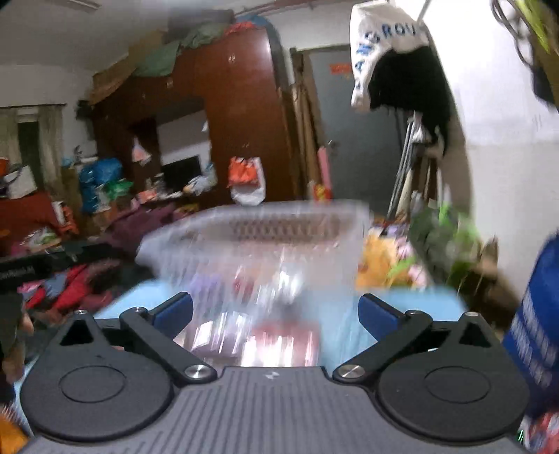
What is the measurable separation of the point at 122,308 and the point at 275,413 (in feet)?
1.531

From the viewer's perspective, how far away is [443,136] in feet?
3.340

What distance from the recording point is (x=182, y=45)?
7.139 feet

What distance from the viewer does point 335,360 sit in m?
0.248

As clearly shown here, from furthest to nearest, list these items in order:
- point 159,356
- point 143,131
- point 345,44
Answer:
point 143,131 > point 345,44 > point 159,356

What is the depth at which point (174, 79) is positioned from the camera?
2328mm

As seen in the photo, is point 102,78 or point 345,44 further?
point 102,78

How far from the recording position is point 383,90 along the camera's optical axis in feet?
3.117

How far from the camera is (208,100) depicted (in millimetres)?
2319

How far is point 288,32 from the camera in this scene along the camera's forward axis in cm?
235.7

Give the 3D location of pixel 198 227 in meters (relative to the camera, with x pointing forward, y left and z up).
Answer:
(0.434, 0.132, 0.010)

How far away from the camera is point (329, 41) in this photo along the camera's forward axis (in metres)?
2.266

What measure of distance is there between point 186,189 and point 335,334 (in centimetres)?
277.3

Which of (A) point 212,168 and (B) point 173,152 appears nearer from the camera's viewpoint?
(A) point 212,168

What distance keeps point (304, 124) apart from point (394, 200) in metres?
1.318

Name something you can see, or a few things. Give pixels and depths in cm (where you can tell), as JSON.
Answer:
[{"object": "blue table", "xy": [419, 304]}, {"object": "dark wardrobe", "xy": [238, 115], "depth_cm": 230.0}, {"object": "blue bag", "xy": [538, 328]}, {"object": "blurred basket", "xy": [259, 241]}]

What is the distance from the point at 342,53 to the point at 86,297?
9.349 feet

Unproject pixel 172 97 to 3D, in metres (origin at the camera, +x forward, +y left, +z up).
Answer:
(2.407, 1.130, 1.493)
